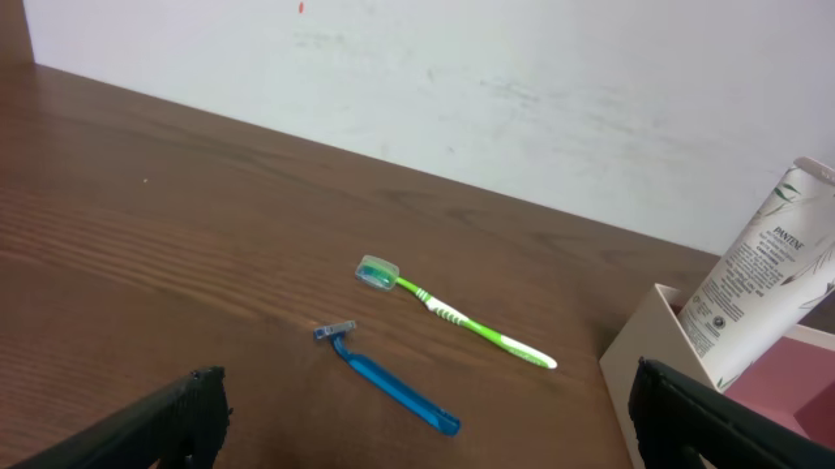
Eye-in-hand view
Question: What planar nudge makes the fingers point straight at the blue razor?
Answer: Right by 0.8 centimeters and down by 15.4 centimeters.

Question: Gripper needs to go left or right to reach the green toothbrush?
Answer: Left.

Question: What is the distance that the fingertips are from the white tube?
Answer: Approx. 24.3 centimeters.

Question: How far in front of the tool tip does the blue razor sit along the gripper's pointing direction, ignoring sideways offset?
Answer: Approx. 12.7 centimeters.

Question: Given the gripper's current pointing direction, how far ahead of the fingertips is the green toothbrush?
Answer: Approx. 25.1 centimeters.

